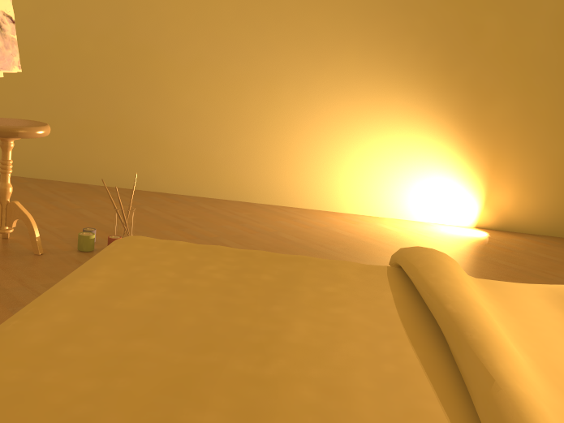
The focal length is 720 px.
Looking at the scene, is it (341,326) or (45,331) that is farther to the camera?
(341,326)

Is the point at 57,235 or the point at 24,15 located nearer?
the point at 57,235

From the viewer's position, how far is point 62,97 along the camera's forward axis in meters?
4.66

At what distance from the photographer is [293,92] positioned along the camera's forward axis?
178 inches

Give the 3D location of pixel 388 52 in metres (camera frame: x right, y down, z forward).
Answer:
(0.66, -0.99, 4.43)

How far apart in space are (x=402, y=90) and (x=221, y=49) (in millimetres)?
1167

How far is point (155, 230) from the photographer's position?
370 cm

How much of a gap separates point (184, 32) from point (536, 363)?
3.69 meters

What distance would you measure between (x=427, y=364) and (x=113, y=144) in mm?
3804

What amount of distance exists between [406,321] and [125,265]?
24.3 inches

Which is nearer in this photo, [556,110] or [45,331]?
[45,331]

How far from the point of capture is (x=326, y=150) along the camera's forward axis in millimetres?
4573

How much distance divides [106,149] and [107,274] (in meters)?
3.34

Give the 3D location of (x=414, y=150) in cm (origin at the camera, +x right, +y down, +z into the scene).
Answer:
(83, -38, 453)

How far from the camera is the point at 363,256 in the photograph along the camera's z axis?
3.58m

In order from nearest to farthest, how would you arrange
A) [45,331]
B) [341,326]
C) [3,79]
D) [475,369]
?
1. [475,369]
2. [45,331]
3. [341,326]
4. [3,79]

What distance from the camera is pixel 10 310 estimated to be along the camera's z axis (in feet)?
7.90

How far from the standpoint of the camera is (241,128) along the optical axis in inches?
181

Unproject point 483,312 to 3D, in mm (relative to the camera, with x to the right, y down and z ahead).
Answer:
(362, 180, 1314)

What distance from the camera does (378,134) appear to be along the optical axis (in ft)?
14.8

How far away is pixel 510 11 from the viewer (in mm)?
4316

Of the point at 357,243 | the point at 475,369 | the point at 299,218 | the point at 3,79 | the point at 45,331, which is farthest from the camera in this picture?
the point at 3,79

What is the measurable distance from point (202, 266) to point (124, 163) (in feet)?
10.6
